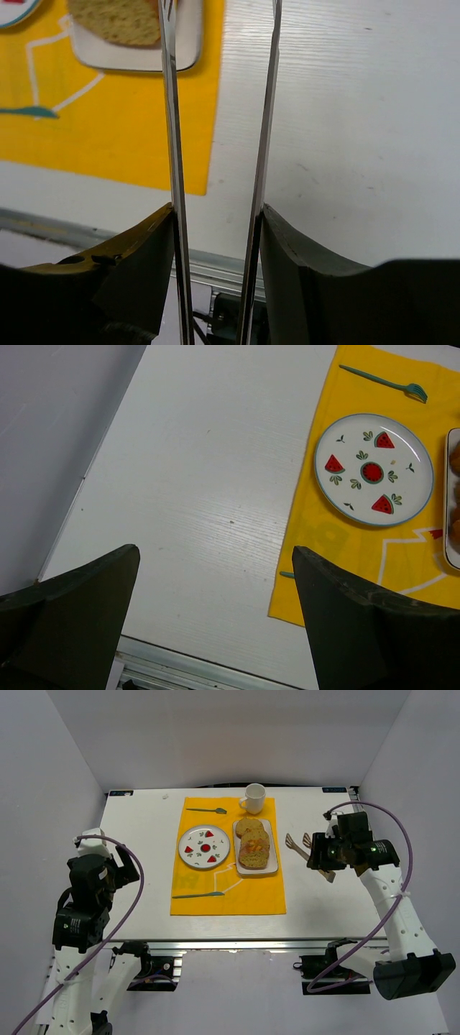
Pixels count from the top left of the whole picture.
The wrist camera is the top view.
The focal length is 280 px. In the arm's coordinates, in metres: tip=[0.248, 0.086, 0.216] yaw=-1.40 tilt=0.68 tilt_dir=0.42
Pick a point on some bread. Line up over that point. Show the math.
Bread: at (119, 19)
Where the gripper would land: (258, 152)
Gap right in the picture ≈ -0.144 m
Gap up in the picture ≈ 0.143 m
Picture right, in the arm's axes = (cos(yaw), sin(yaw)) = (cos(-1.40), sin(-1.40)) = (0.170, -0.985)
Picture up, in the arm's axes = (-sin(yaw), cos(yaw)) = (0.985, 0.170)
Move = gap right × picture right + gap up × picture up = -0.144 × (0.170, -0.985) + 0.143 × (0.985, 0.170) = (0.116, 0.166) m
New position = tip + move = (0.248, 0.086) + (0.116, 0.166) = (0.364, 0.252) m
Length of the move = √(0.116² + 0.166²) = 0.203 m
Lined up to begin with (within 0.02 m)? 0.203 ≥ 0.02, so no
